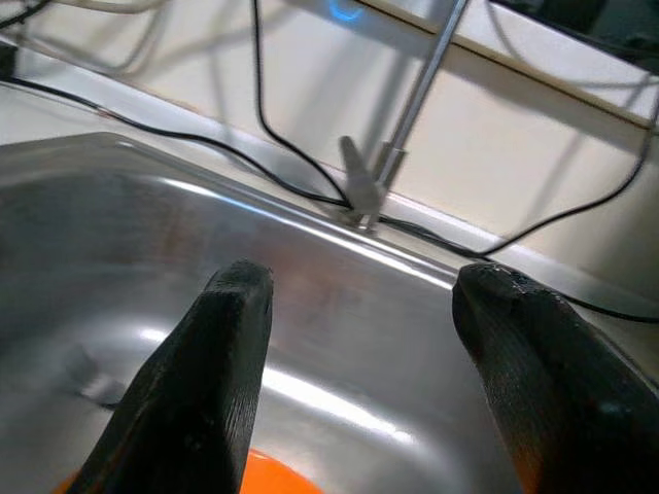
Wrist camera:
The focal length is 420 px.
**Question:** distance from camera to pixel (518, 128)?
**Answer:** Around 436 millimeters.

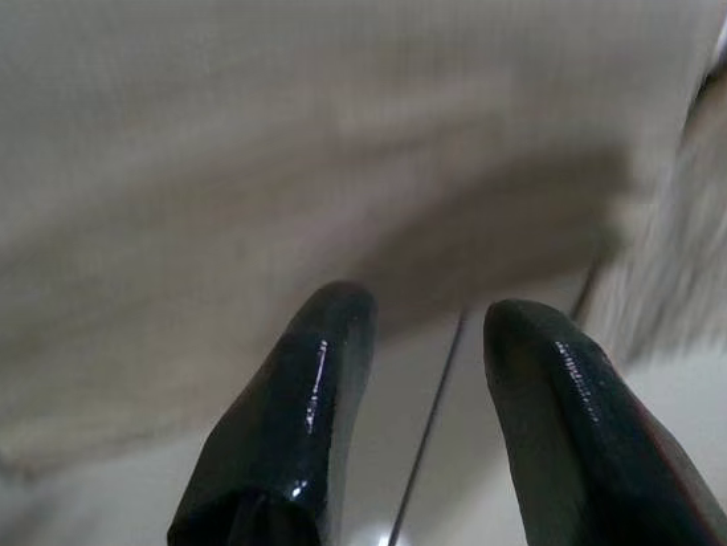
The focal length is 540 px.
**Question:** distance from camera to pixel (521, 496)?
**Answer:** Around 83 millimeters.

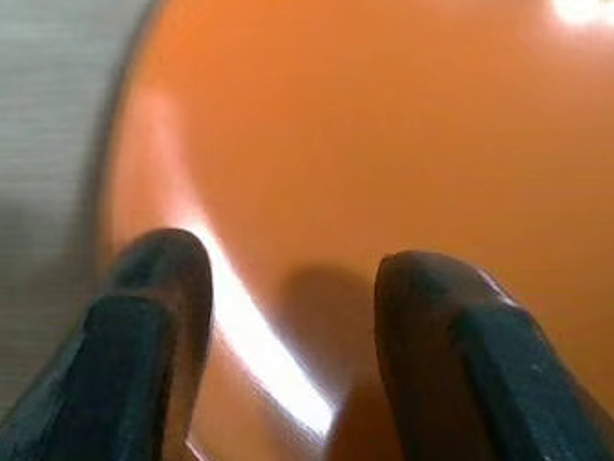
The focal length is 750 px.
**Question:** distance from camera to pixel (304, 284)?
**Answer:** Around 114 millimeters.

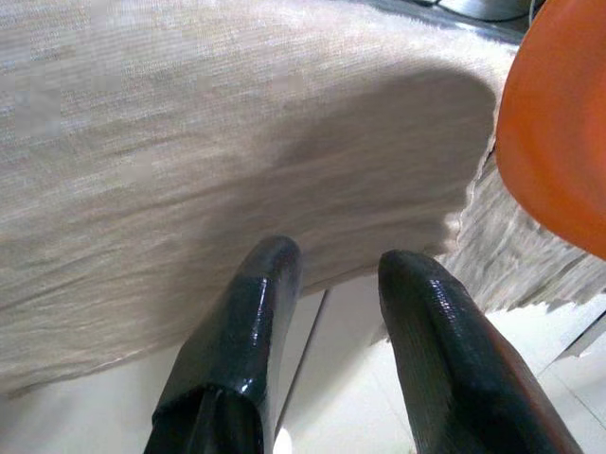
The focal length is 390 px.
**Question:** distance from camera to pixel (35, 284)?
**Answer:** Around 163 millimeters.

